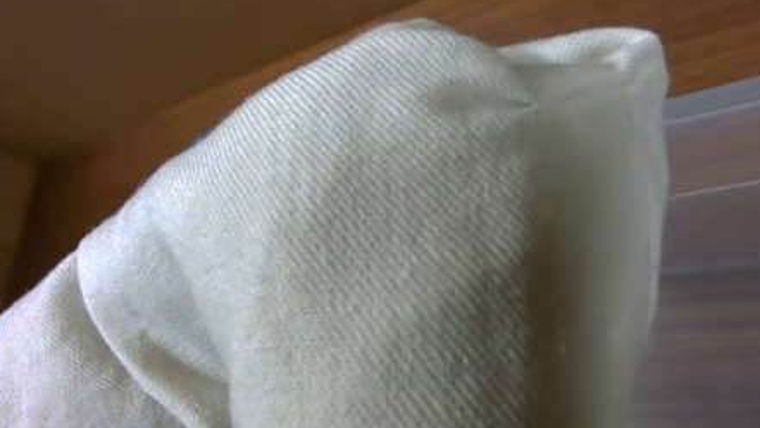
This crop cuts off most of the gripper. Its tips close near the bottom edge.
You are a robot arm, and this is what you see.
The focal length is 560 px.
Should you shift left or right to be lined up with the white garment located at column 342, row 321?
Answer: I'd say left.
